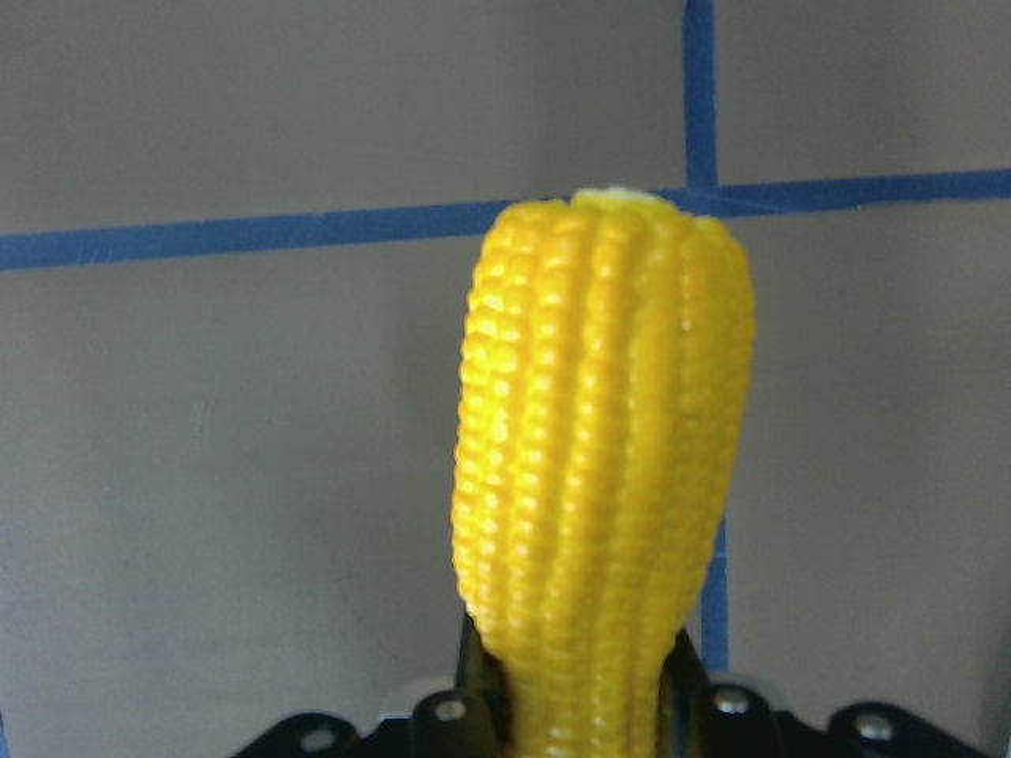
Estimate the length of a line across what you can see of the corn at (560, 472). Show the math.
True size ≈ 4.8 cm
Edge pixels: (457, 463), (727, 488)
Size in the image = √((727 − 457)² + (488 − 463)²) = 271 px
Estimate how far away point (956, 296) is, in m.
0.241
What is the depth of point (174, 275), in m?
0.215
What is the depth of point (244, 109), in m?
0.209
